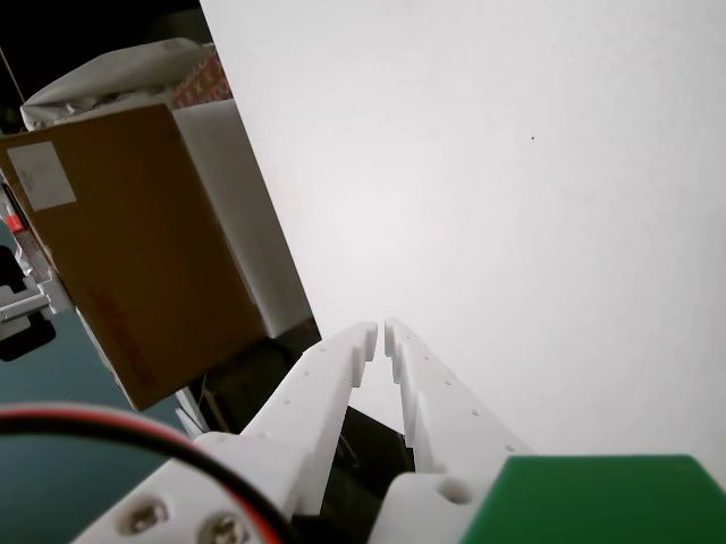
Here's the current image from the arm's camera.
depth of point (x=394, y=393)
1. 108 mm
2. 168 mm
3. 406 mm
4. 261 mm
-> 3
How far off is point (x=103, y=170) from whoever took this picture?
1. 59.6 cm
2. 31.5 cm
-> 1
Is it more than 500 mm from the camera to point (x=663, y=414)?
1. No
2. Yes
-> 1
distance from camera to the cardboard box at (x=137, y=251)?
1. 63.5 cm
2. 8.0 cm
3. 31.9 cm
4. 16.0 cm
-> 1
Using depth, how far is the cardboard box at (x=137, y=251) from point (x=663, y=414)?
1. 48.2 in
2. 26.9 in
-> 2
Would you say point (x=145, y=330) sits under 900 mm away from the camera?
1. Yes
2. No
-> 1
